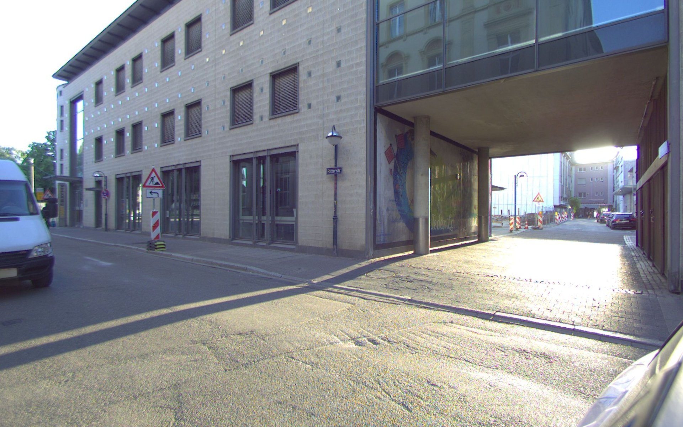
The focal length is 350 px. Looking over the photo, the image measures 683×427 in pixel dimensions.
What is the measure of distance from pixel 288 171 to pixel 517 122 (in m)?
9.20

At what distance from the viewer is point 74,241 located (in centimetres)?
1634

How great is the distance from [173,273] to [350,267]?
13.8 feet

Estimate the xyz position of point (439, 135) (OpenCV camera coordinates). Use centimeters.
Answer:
(397, -277, 1370)

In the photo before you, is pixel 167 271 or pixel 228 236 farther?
pixel 228 236

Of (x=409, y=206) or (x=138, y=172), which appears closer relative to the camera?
(x=409, y=206)

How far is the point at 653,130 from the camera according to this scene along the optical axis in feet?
36.2

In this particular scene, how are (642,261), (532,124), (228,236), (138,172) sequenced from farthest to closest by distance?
1. (138,172)
2. (228,236)
3. (532,124)
4. (642,261)

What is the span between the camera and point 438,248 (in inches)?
478

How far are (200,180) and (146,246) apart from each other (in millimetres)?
3493

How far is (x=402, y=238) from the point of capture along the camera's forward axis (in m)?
11.3

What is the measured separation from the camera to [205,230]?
49.5ft

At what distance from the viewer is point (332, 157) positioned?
420 inches

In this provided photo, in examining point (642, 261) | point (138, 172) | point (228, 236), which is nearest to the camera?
point (642, 261)

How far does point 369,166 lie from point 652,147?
930cm

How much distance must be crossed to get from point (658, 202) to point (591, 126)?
179 inches

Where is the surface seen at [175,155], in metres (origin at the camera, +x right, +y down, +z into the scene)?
(-7.68, -2.47, 16.78)

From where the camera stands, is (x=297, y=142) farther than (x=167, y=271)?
Yes

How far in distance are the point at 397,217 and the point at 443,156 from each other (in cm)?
431

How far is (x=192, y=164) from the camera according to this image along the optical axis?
15.8 meters

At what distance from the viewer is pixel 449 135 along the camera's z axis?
14.3 metres

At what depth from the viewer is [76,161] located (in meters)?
27.4

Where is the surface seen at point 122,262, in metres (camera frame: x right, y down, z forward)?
(-6.08, 1.44, 9.99)
